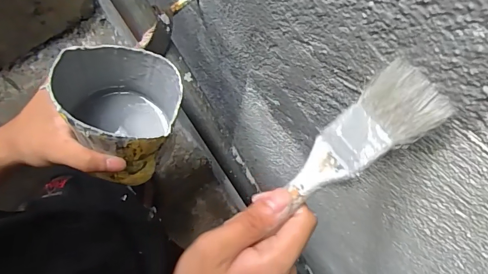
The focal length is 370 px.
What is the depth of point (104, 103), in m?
0.283
